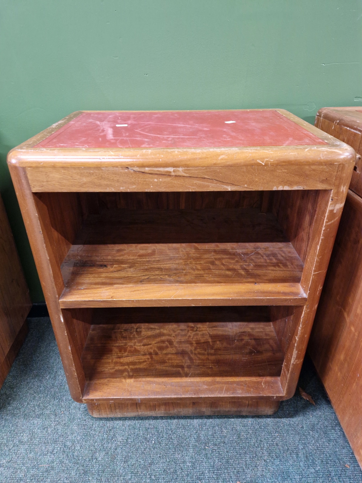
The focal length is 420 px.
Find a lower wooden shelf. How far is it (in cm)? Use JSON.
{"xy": [181, 355], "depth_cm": 98.4}
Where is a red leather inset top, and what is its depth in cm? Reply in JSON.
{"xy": [178, 129], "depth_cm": 78.5}
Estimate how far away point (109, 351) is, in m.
0.99
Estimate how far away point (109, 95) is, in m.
0.97
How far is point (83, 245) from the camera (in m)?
0.90
